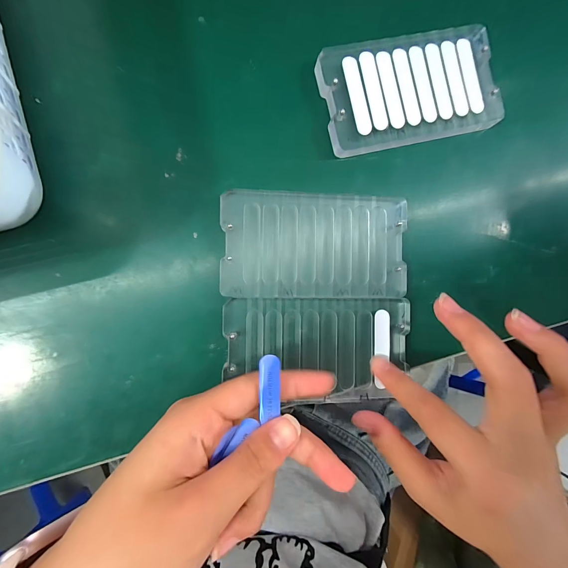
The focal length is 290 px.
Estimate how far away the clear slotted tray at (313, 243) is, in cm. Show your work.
Endpoints: (219, 223), (407, 223)
True size ≈ 12.6 cm
Size in the image = 407 − 219 = 188 px
Depth = focal length × true size ÷ size in the image = 290 × 12.6 ÷ 188 = 19.4 cm
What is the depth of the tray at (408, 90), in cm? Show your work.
Endpoints: (318, 92), (490, 57)
True size ≈ 12.2 cm
Size in the image = √((490 − 318)² + (92 − 57)²) = 176 px
Depth = focal length × true size ÷ size in the image = 290 × 12.2 ÷ 176 = 20.1 cm
